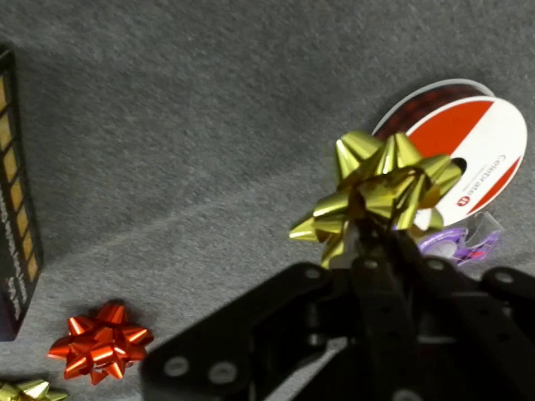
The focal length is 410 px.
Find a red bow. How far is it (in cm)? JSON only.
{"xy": [102, 344], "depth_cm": 29.2}
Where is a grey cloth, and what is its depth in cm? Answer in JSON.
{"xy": [201, 112], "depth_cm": 22.3}
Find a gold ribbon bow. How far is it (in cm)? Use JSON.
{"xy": [382, 195], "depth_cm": 16.1}
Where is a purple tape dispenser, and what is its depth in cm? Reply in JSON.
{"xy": [457, 249], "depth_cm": 33.0}
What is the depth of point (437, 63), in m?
0.242
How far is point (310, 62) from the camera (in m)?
0.221
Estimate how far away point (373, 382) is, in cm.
7.2
